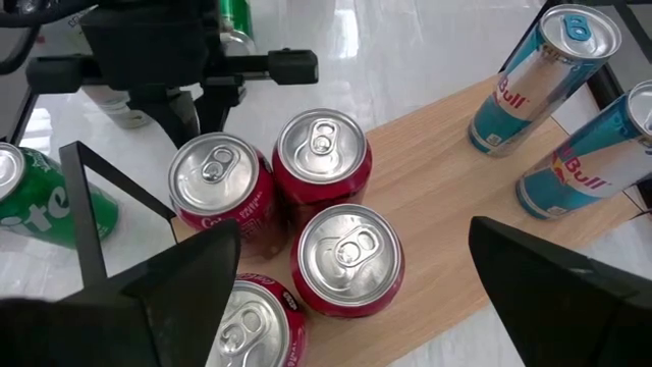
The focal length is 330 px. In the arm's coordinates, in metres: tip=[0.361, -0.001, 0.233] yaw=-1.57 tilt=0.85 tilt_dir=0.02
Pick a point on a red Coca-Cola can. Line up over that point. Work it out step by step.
Red Coca-Cola can: at (347, 259)
Going straight down, the gripper lands at: (349, 283)
Gap right in the image ≈ 0.000 m
Gap up in the image ≈ 0.013 m
Image right, in the arm's axes = (cos(yaw), sin(yaw)) = (cos(-1.57), sin(-1.57)) = (0.001, -1.000)
Image up, in the arm's axes = (-sin(yaw), cos(yaw)) = (1.000, 0.001)
Move = gap right × image right + gap up × image up = 0.000 × (0.001, -1.000) + 0.013 × (1.000, 0.001) = (0.013, 0.000) m
New position = tip + move = (0.361, -0.001) + (0.013, 0.000) = (0.374, -0.001) m
Length of the move = √(0.013² + 0.000²) = 0.013 m
Already lined up (within 0.02 m)? 0.013 < 0.02, so yes
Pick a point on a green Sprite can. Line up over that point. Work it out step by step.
Green Sprite can: at (236, 36)
Going straight down, the gripper lands at: (349, 283)
Gap right in the image ≈ -0.122 m
Gap up in the image ≈ 0.308 m
Image right, in the arm's axes = (cos(yaw), sin(yaw)) = (cos(-1.57), sin(-1.57)) = (0.001, -1.000)
Image up, in the arm's axes = (-sin(yaw), cos(yaw)) = (1.000, 0.001)
Move = gap right × image right + gap up × image up = -0.122 × (0.001, -1.000) + 0.308 × (1.000, 0.001) = (0.308, 0.122) m
New position = tip + move = (0.361, -0.001) + (0.308, 0.122) = (0.669, 0.121) m
Length of the move = √(0.308² + 0.122²) = 0.331 m
Already lined up (within 0.02 m)? 0.331 ≥ 0.02, so no
